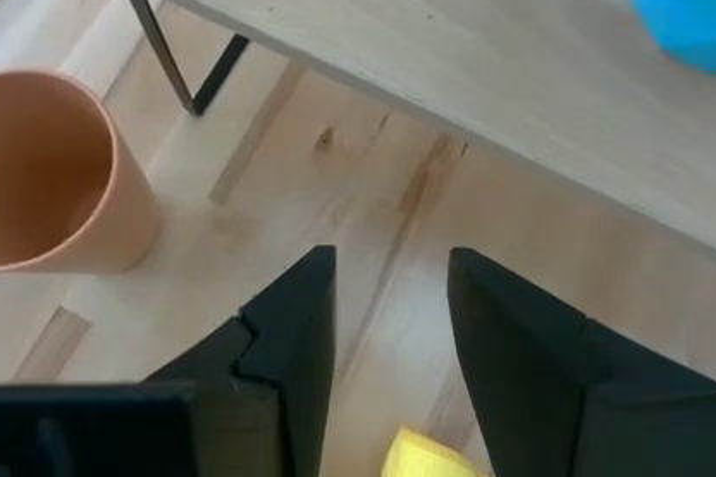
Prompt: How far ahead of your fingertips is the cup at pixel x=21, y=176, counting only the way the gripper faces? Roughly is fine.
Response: 17 cm

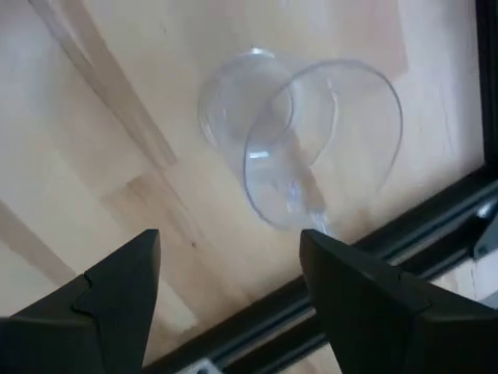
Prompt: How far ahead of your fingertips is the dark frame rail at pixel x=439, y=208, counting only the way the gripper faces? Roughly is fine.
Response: 16 cm

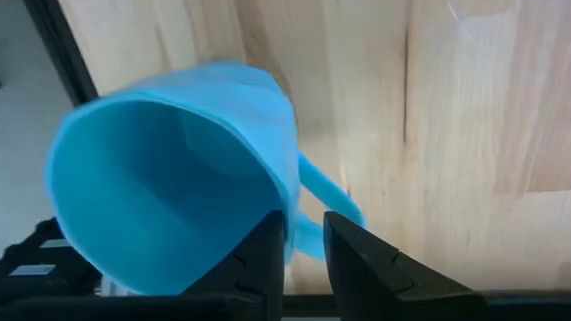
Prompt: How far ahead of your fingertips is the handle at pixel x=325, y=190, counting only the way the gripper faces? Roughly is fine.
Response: 5 cm

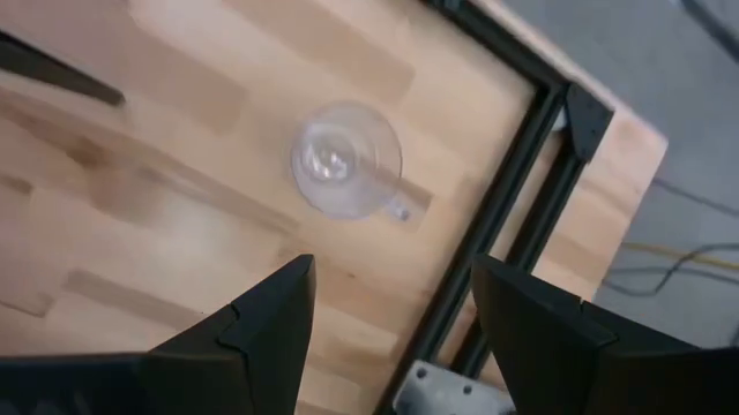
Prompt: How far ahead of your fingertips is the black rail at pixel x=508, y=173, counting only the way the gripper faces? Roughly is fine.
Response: 25 cm

